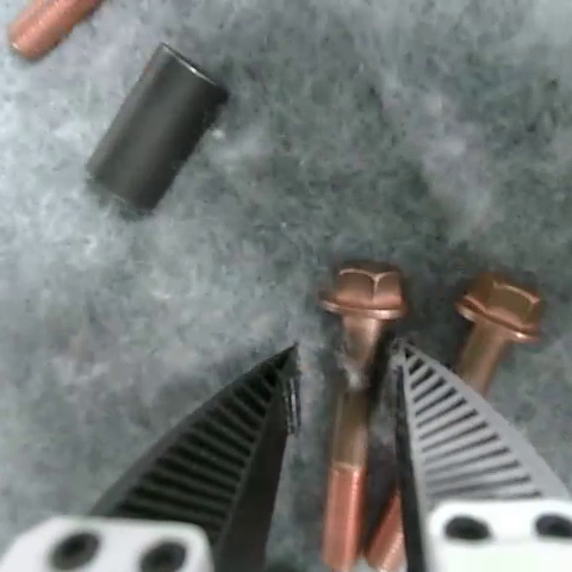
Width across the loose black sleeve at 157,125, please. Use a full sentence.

The width across the loose black sleeve at 157,125 works out to 1.9 cm.

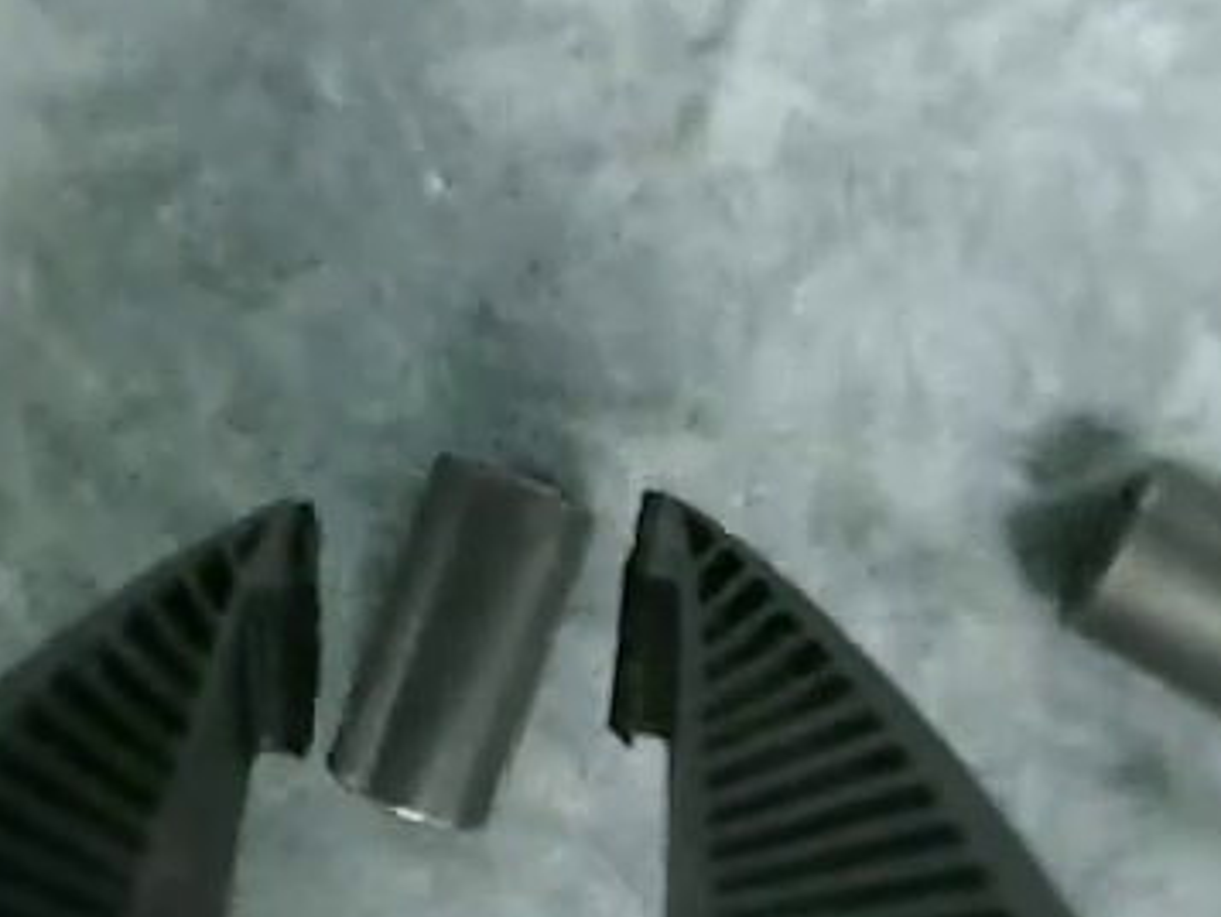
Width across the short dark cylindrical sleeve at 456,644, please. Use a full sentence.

The width across the short dark cylindrical sleeve at 456,644 works out to 1.7 cm.

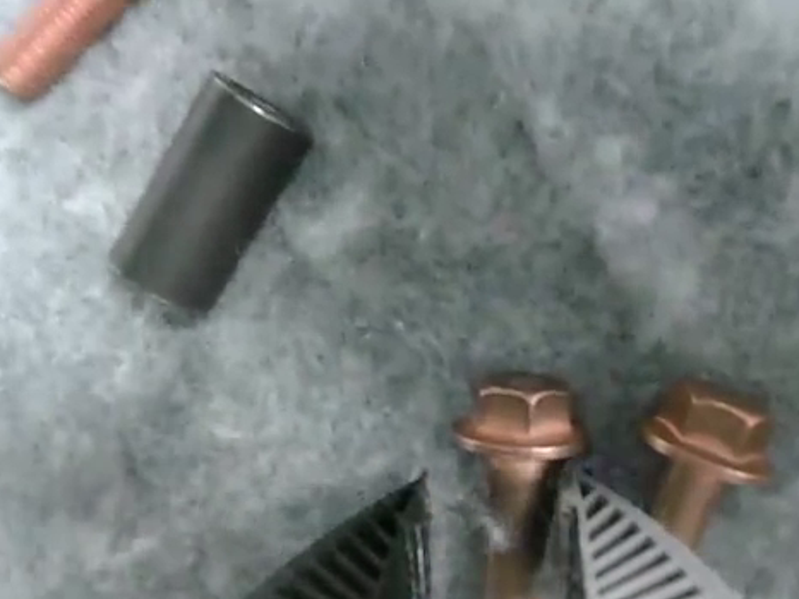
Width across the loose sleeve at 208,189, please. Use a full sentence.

The width across the loose sleeve at 208,189 works out to 1.8 cm.

